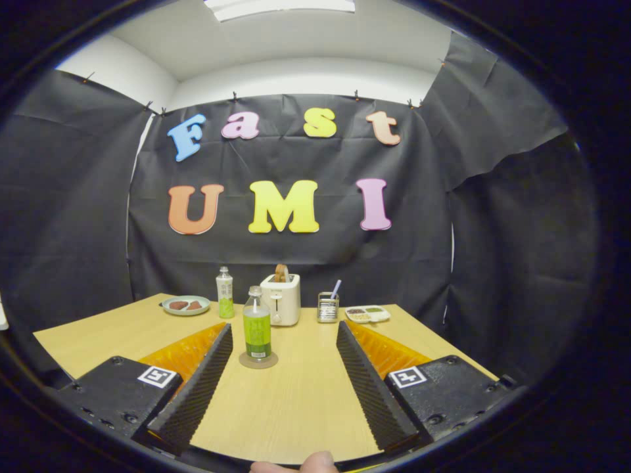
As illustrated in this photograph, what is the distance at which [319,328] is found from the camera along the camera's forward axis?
0.635 m

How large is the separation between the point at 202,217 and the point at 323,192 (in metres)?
0.616

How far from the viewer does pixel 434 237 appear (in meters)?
0.928

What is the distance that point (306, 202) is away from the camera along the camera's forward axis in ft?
3.280

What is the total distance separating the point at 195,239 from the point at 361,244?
0.809m

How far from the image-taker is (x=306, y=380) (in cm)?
34.1

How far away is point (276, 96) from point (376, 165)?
0.794m

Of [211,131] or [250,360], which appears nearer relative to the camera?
[250,360]

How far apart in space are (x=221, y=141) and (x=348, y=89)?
94.4 centimetres

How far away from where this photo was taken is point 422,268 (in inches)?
36.68

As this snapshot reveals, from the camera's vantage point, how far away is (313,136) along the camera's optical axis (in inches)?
40.36

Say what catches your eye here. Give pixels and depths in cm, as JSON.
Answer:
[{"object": "coaster", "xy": [258, 364], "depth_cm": 38.8}]

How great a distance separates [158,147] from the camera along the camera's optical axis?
0.951m

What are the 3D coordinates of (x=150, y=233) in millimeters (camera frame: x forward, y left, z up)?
(883, 874, 24)

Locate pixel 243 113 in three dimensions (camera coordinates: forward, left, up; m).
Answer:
(1.010, 0.400, 0.859)

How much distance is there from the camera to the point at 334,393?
11.37 inches

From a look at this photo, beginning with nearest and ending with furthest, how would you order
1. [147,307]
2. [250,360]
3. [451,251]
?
[250,360] → [147,307] → [451,251]
